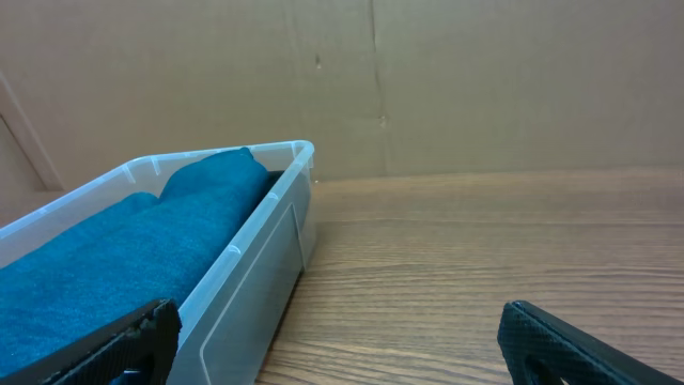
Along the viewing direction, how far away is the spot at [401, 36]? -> approximately 22.0in
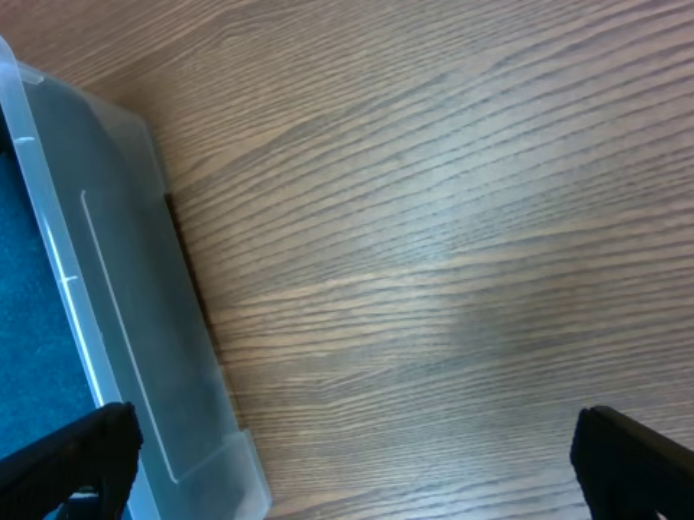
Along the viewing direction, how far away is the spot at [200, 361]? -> approximately 14.4in
